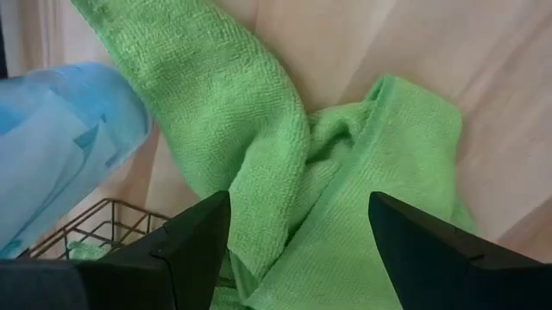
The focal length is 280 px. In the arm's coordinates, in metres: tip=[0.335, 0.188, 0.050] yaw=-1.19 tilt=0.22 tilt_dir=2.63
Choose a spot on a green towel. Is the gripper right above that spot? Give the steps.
Green towel: at (302, 164)
Spot straight below the gripper: (309, 171)
Offset right in the picture: about -0.003 m
Offset up in the picture: about 0.004 m
Picture right, in the arm's axes = (cos(yaw), sin(yaw)) = (cos(-1.19), sin(-1.19)) = (0.372, -0.928)
Picture up, in the arm's axes = (-sin(yaw), cos(yaw)) = (0.928, 0.372)
Move = offset right * picture right + offset up * picture up = -0.003 * (0.372, -0.928) + 0.004 * (0.928, 0.372) = (0.003, 0.004) m
Goal = tip + move = (0.335, 0.188) + (0.003, 0.004) = (0.338, 0.192) m
Length of the move = sqrt(0.003^2 + 0.004^2) = 0.005 m
Lined up (within 0.02 m)? 0.005 < 0.02, so yes
